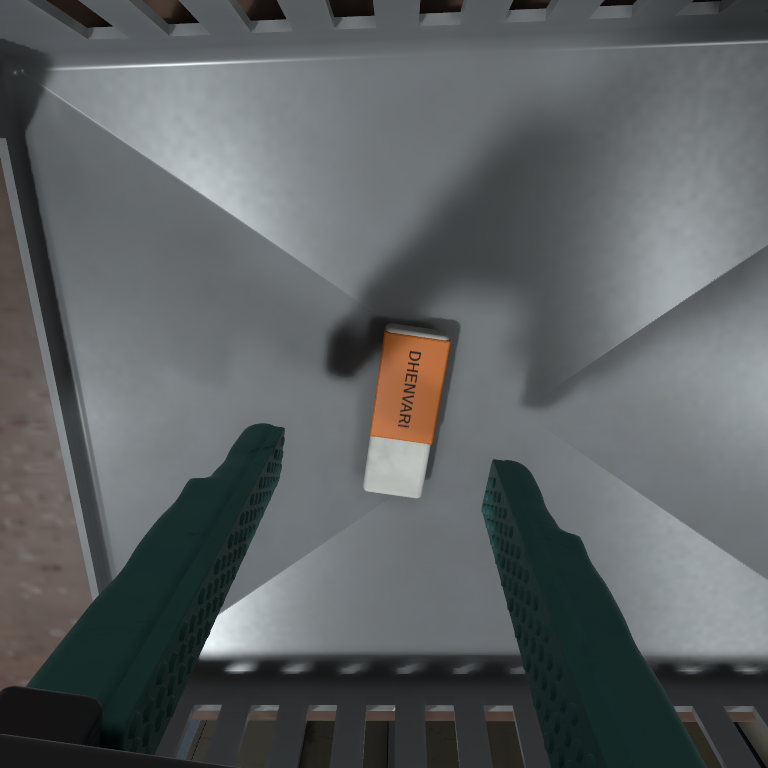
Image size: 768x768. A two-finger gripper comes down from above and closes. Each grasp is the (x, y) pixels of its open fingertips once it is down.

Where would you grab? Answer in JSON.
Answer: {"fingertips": [[342, 400], [466, 417]]}

